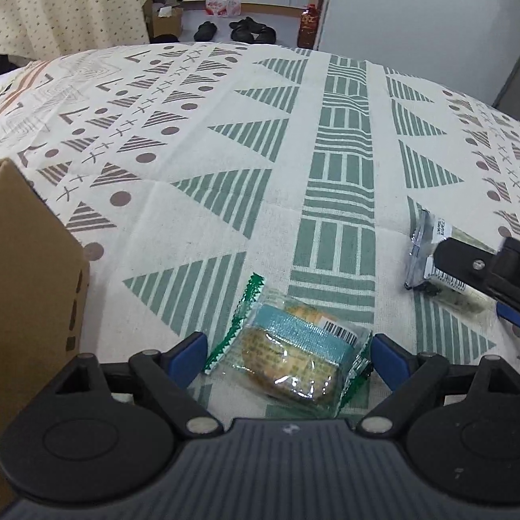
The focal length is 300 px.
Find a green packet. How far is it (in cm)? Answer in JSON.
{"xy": [287, 349], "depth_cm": 13.6}
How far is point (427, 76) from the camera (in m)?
1.081
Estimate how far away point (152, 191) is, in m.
0.195
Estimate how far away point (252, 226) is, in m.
0.190
